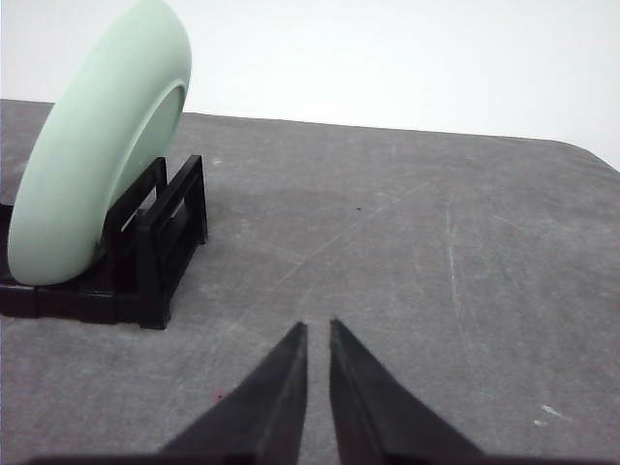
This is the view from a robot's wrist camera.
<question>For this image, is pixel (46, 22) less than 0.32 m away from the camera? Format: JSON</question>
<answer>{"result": false}</answer>
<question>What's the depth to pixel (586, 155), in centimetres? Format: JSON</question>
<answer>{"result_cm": 66.6}</answer>
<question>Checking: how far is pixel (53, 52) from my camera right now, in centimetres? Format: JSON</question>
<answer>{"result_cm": 66.3}</answer>
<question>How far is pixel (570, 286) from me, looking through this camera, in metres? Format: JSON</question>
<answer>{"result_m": 0.369}</answer>
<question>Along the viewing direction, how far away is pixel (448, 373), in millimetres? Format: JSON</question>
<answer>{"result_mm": 278}</answer>
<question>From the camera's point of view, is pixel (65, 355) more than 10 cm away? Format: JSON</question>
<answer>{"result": true}</answer>
